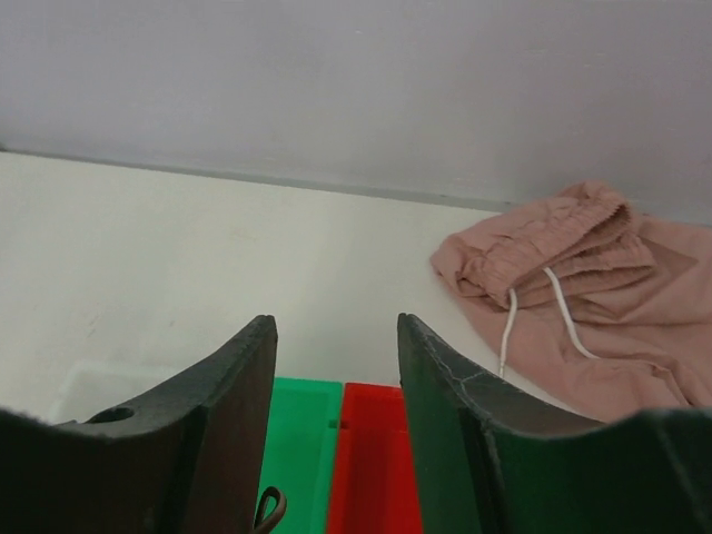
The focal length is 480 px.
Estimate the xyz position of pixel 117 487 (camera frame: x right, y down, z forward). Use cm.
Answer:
(-2.6, 2.4, 5.1)

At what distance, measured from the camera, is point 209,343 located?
503 millimetres

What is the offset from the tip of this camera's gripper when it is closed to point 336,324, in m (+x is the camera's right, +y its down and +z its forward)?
(-0.014, 0.043, 0.361)

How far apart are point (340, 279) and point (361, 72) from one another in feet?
0.737

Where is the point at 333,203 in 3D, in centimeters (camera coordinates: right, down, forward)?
(-3.0, -8.2, 61.6)

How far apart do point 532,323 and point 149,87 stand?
51.7 cm

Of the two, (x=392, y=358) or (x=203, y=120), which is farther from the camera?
(x=203, y=120)

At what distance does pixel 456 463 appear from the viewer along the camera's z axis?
0.077 meters

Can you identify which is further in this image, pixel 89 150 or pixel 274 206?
pixel 89 150

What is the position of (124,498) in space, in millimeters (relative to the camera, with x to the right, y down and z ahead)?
(-26, 26, 53)

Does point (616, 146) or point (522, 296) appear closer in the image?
point (522, 296)

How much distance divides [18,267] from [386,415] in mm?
496

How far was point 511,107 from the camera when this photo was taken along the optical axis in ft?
1.666

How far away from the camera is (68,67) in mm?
584

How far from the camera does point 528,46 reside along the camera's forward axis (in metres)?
0.456

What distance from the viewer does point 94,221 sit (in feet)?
2.030

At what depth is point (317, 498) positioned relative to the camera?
0.337 m

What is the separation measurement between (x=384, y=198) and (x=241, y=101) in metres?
0.212

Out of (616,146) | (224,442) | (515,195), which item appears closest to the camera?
(224,442)

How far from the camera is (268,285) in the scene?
545mm

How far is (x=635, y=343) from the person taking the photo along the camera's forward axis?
444 millimetres

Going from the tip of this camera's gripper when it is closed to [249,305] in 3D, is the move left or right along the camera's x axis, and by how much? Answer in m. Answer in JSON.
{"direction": "left", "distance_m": 0.111}

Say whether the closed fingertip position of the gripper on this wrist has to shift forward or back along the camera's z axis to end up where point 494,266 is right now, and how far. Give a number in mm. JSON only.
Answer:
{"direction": "forward", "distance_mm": 310}

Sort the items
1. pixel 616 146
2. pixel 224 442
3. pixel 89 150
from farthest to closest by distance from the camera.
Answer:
pixel 89 150
pixel 616 146
pixel 224 442

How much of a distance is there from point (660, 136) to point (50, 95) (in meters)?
0.739

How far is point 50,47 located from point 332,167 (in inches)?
14.59

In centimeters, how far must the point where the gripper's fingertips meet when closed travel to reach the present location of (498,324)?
35.5
